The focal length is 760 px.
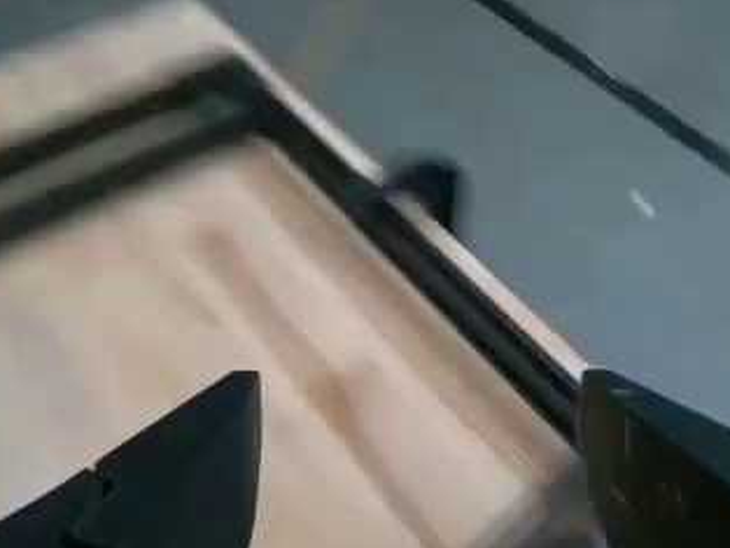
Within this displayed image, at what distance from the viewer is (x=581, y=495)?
373 mm

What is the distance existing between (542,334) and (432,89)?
1552 millimetres

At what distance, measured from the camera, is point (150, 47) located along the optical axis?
586 millimetres

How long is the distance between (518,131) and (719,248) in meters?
0.521

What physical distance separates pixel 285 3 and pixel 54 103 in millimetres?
1681

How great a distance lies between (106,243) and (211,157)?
9.6 centimetres

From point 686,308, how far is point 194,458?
1.576 meters

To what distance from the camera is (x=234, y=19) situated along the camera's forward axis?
204.0 centimetres

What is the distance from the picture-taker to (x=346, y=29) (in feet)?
6.656

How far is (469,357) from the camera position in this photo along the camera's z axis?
0.420 metres

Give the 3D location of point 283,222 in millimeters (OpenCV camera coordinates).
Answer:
(-52, -33, 479)

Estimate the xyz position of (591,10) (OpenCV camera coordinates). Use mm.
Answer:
(645, -751, 2139)

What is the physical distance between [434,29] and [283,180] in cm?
167.4

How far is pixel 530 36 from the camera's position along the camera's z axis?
2.057 m

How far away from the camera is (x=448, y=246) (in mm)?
457

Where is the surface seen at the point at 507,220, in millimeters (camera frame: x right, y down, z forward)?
(308, -116, 1631)

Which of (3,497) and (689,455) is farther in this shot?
(3,497)

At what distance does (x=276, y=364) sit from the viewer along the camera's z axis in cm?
41.3

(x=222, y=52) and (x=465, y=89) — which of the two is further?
(x=465, y=89)

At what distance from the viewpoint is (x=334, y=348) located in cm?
42.1

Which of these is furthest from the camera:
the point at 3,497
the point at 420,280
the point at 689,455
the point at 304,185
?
the point at 304,185

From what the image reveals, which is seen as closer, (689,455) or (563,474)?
(689,455)

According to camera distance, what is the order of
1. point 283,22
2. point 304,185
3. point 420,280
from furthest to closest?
point 283,22 → point 304,185 → point 420,280
